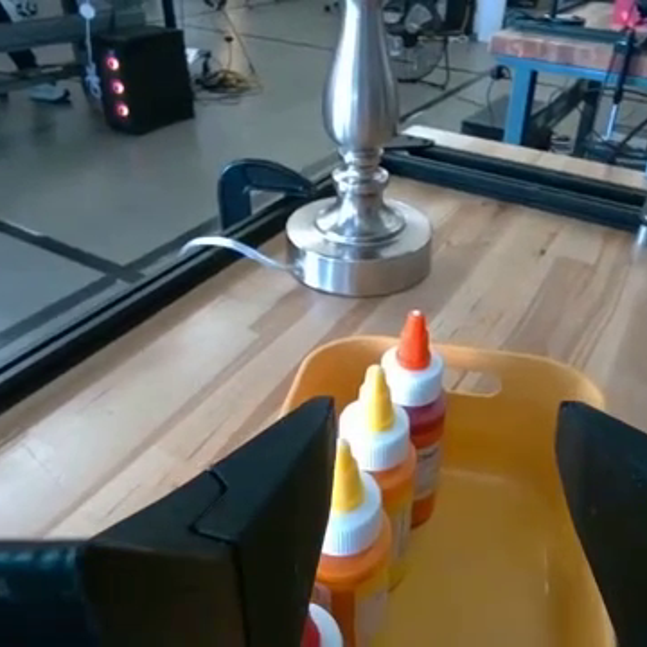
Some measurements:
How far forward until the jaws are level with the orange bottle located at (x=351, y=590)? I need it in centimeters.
The orange bottle located at (x=351, y=590): 6.1 cm.
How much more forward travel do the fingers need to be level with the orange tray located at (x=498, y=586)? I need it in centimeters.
11.9 cm in the pointing direction.
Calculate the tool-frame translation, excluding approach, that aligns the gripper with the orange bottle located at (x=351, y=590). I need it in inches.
Move the gripper 1.1 in left and 3.9 in down.
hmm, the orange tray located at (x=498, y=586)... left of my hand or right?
Should be right.
